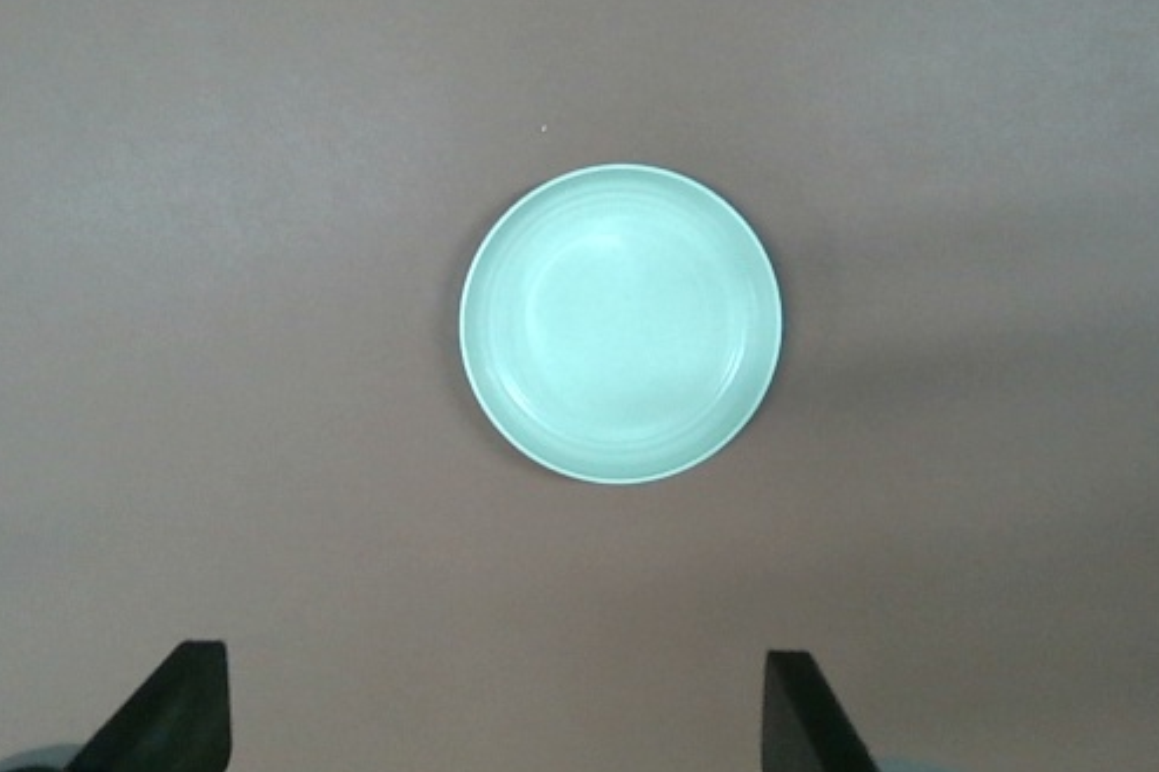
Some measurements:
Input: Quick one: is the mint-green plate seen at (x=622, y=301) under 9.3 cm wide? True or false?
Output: False
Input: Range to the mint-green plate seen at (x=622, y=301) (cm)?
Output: 52.9 cm
